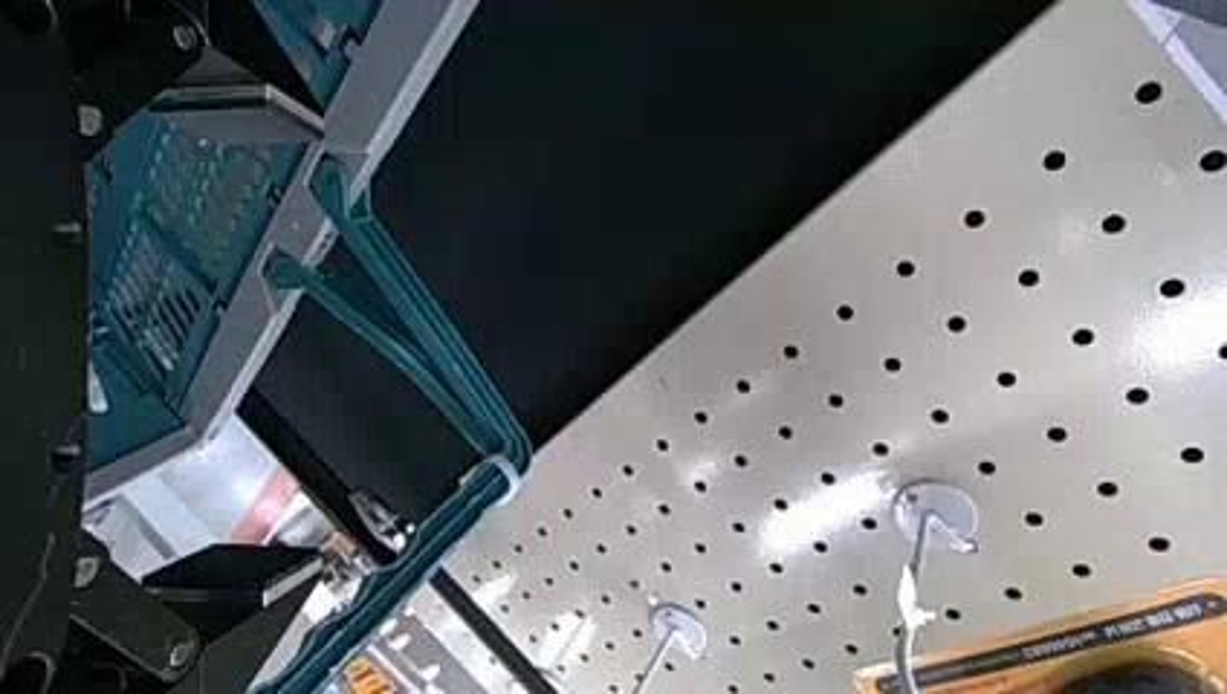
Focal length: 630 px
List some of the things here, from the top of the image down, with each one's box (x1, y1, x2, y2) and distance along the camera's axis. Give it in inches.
- white pegboard panel: [449, 0, 1227, 694], 9.0 in
- white metal display hook: [894, 483, 978, 694], 10.6 in
- white metal display hook: [631, 601, 709, 694], 14.6 in

